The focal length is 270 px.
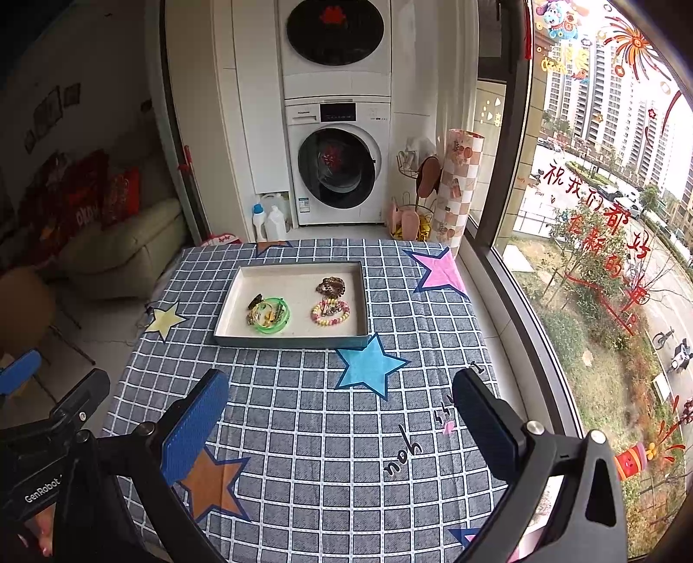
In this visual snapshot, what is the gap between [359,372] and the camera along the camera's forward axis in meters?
0.442

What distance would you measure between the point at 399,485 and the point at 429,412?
129 millimetres

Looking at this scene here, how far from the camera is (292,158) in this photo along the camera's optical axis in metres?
1.418

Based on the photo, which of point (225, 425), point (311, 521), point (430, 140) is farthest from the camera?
point (430, 140)

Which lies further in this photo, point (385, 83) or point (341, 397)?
point (385, 83)

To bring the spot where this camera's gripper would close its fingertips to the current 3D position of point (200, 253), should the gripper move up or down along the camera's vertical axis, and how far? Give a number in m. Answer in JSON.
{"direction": "up", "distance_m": 0.160}

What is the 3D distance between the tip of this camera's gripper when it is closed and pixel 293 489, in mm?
303

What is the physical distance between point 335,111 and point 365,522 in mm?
1615

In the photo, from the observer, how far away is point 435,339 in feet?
1.573

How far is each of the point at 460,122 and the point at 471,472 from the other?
1449 millimetres

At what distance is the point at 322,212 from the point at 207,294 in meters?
1.234

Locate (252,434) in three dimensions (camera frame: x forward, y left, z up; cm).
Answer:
(36.3, 13.6, -21.7)

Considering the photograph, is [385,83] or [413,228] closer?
[385,83]

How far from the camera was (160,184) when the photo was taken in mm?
1276

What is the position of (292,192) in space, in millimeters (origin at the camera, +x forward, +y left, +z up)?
(1599, 300, 659)

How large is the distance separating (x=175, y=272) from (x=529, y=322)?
132.6 centimetres

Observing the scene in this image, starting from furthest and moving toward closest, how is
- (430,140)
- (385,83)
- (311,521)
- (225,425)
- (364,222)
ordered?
(364,222)
(430,140)
(385,83)
(225,425)
(311,521)

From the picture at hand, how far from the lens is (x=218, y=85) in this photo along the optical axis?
2.775ft

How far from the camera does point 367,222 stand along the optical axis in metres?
1.734

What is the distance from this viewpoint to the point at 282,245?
70.5cm

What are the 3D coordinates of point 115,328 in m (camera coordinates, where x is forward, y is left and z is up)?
(1.187, 1.358, -0.201)

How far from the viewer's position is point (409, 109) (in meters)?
1.197

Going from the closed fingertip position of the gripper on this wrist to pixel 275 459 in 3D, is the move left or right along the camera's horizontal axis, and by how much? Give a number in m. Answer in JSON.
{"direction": "left", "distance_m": 0.096}

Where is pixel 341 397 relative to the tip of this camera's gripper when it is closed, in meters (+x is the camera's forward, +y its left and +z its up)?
(0.280, -0.002, -0.127)

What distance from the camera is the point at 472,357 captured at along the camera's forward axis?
1.466 feet

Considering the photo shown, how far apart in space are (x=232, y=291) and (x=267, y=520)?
461 mm
